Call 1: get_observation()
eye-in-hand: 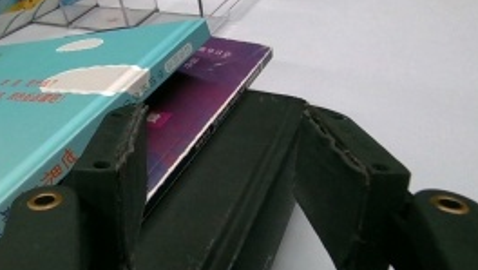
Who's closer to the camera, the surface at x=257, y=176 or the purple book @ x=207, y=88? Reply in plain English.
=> Between the surface at x=257, y=176 and the purple book @ x=207, y=88, the lens is nearest to the surface at x=257, y=176.
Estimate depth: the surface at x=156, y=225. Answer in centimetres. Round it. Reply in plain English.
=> The surface at x=156, y=225 lies at roughly 14 cm from the camera.
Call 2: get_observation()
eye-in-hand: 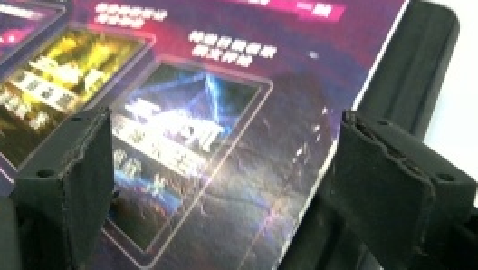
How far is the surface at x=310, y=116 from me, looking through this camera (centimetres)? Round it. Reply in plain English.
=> Looking through the camera, the surface at x=310, y=116 is about 11 cm away.
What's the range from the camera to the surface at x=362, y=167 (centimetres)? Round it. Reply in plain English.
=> The distance between the lens and the surface at x=362, y=167 is 9 cm.
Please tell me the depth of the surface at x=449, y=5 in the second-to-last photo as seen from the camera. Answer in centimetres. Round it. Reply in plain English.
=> The estimated depth of the surface at x=449, y=5 in the second-to-last photo from the camera is 33 cm.
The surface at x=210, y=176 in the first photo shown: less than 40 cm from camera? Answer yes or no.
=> yes
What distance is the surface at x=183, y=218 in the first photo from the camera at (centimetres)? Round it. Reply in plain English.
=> Along the camera's viewing axis, the surface at x=183, y=218 in the first photo is 14 cm out.
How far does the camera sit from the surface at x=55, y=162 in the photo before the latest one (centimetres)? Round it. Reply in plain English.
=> The z-distance from the camera to the surface at x=55, y=162 in the photo before the latest one is 11 cm.
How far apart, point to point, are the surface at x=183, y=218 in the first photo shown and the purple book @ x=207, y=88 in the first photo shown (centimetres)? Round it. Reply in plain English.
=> Between the surface at x=183, y=218 in the first photo shown and the purple book @ x=207, y=88 in the first photo shown, the distance is 7 cm.
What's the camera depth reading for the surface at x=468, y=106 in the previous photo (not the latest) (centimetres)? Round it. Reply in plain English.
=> From where the picture was taken, the surface at x=468, y=106 in the previous photo (not the latest) is about 24 cm away.
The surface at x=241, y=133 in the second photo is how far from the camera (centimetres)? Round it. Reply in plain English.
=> The z-distance from the camera to the surface at x=241, y=133 in the second photo is 12 cm.
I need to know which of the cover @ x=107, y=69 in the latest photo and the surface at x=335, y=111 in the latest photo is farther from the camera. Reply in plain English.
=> Comparing the surface at x=335, y=111 in the latest photo and the cover @ x=107, y=69 in the latest photo, the more distant object is the cover @ x=107, y=69 in the latest photo.
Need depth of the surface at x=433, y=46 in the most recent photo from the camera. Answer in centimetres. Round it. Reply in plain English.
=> Measured from the camera, the surface at x=433, y=46 in the most recent photo is 15 cm away.
